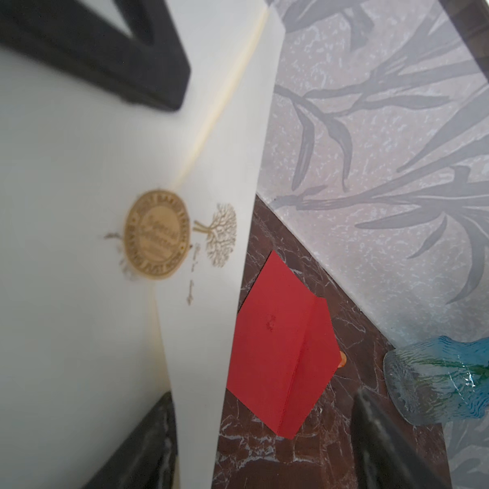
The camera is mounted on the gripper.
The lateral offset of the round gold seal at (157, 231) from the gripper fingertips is 33 mm to the left.
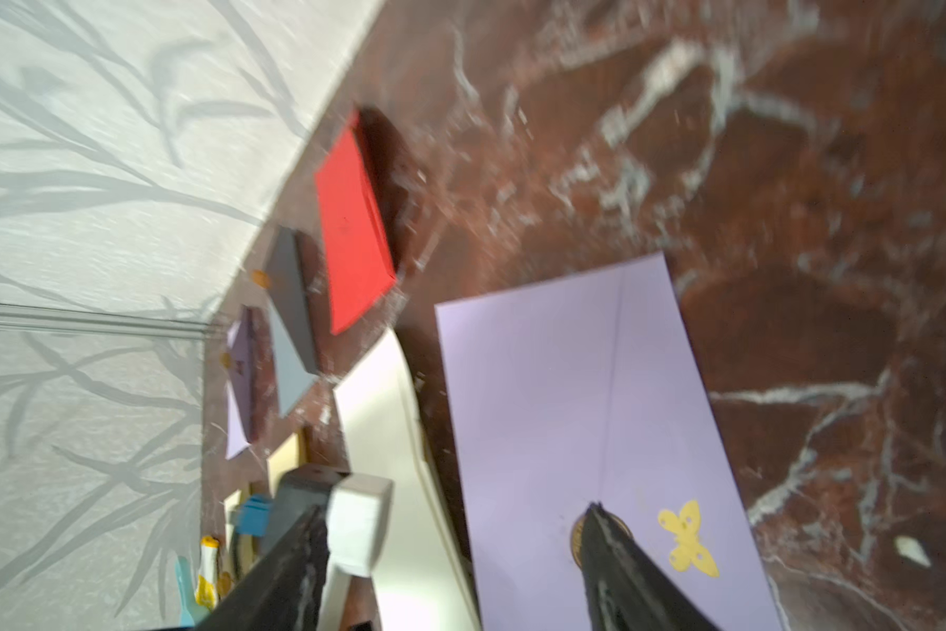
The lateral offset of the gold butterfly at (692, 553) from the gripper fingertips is 101 mm to the right.
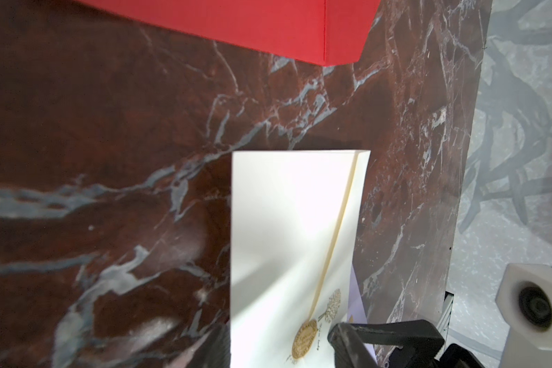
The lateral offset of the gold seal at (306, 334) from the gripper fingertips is 15 mm to the right.
